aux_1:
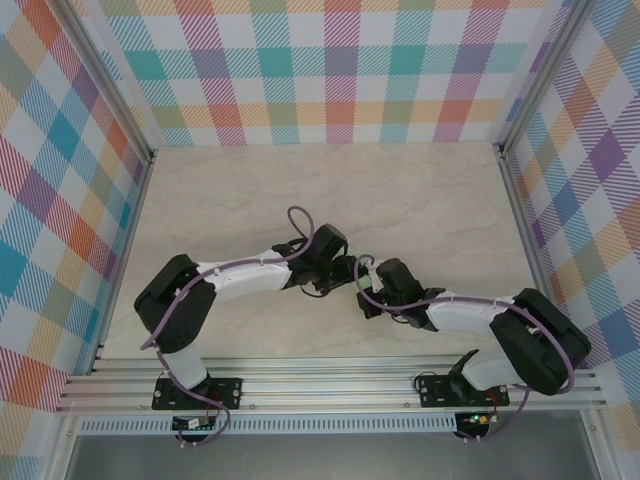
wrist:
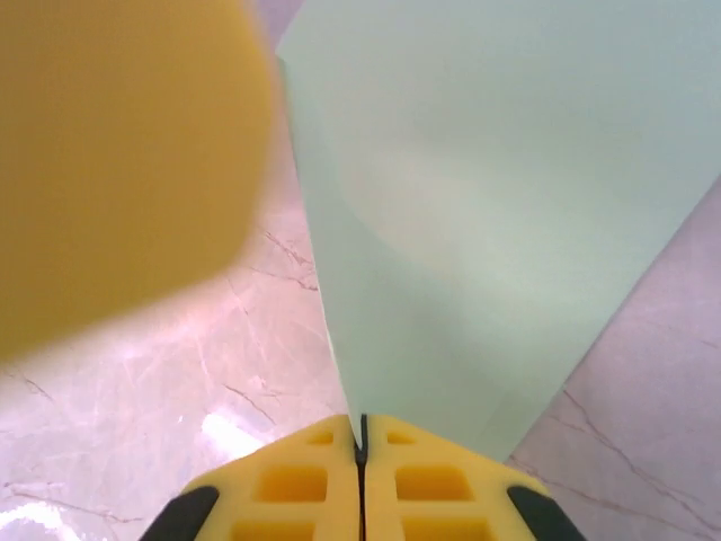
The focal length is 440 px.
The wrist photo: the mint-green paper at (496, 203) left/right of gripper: right
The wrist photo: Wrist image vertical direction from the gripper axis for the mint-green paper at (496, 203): up
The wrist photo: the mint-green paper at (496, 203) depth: 105 millimetres
